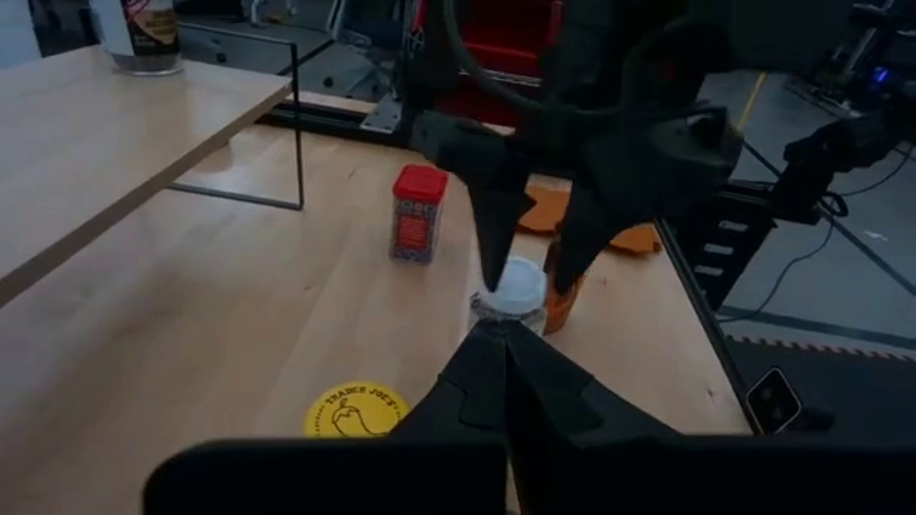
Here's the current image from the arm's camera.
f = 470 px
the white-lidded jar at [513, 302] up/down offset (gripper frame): down 0.073 meters
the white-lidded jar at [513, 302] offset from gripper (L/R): right 0.023 meters
